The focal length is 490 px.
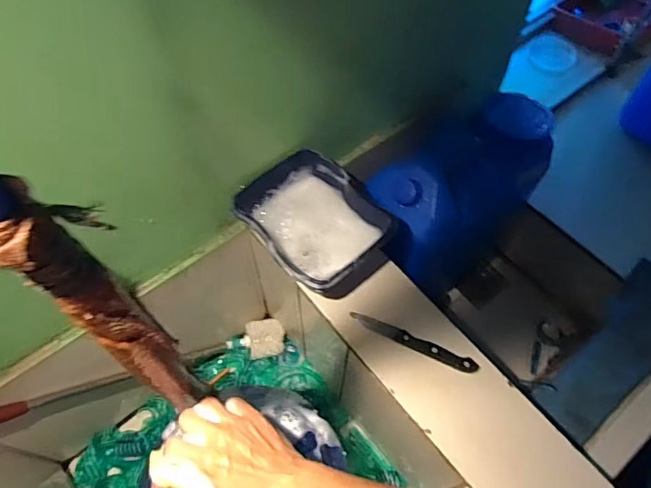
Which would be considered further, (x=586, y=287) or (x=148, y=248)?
(x=586, y=287)

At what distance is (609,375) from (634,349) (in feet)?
0.235

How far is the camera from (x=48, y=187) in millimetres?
436

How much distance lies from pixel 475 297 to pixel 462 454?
564 millimetres

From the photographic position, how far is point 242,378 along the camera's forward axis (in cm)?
100.3

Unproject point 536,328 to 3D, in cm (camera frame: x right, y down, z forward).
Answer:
(46.0, 18.5, 108.0)

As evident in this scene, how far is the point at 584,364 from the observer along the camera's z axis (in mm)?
817

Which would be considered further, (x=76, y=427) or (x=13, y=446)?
(x=76, y=427)

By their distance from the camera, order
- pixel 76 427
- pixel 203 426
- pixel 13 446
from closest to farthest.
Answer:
pixel 203 426, pixel 13 446, pixel 76 427

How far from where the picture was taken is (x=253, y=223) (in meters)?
0.684

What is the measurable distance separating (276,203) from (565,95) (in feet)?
2.547

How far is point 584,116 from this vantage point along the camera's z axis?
114.0 centimetres

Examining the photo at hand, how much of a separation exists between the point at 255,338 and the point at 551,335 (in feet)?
2.065

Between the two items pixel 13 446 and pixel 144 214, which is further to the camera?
pixel 13 446

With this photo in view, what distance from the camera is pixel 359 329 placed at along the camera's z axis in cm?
68.1

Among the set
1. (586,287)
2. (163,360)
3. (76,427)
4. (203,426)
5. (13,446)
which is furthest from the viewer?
(586,287)

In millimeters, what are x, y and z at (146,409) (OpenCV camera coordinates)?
(-362, 334, 976)

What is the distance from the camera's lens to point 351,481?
0.432 metres

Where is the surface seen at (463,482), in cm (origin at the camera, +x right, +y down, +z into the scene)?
(16.6, 28.8, 59.4)

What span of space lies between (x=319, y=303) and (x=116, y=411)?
0.575 m

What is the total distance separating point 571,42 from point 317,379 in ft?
3.437

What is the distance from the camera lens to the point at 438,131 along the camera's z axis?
100.0cm

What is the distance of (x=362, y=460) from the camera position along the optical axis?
0.934 meters
